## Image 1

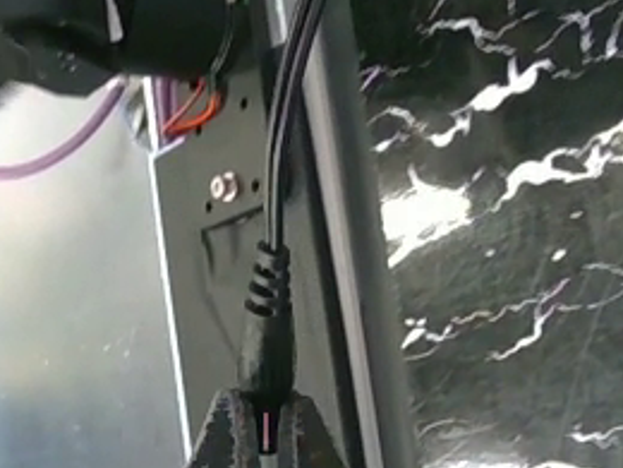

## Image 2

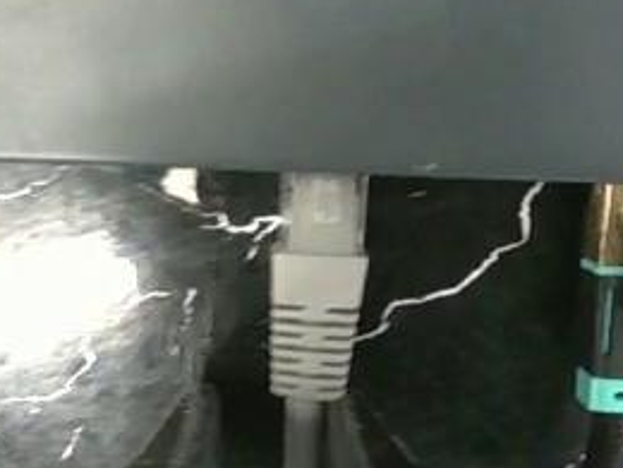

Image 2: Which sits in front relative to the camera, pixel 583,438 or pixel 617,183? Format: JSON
{"value": "pixel 617,183"}
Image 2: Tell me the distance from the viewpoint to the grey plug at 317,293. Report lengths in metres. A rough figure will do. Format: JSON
{"value_m": 0.13}
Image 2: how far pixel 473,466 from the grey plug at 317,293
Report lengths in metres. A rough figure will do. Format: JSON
{"value_m": 0.05}
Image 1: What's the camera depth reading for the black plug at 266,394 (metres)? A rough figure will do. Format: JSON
{"value_m": 0.14}
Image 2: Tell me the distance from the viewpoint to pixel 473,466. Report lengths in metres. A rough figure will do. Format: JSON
{"value_m": 0.16}
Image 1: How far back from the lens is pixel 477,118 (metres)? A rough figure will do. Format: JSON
{"value_m": 0.36}
